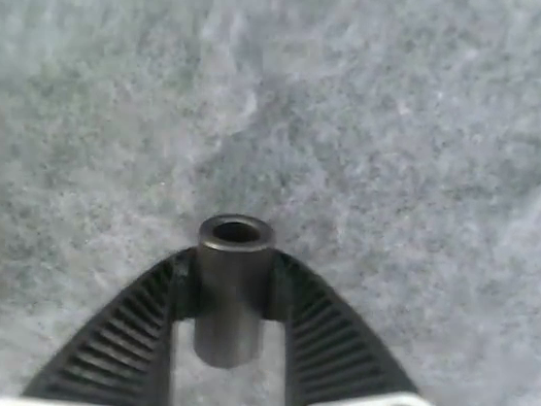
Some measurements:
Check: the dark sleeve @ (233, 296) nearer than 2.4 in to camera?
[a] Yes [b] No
b
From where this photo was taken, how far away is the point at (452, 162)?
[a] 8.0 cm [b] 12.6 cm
b
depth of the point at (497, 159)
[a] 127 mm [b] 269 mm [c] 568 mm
a
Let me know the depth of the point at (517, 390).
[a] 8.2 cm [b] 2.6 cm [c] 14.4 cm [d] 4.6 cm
c
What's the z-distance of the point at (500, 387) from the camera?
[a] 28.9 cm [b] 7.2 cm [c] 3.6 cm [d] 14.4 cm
d
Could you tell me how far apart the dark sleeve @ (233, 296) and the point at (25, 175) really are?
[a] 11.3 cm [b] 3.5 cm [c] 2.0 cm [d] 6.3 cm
d
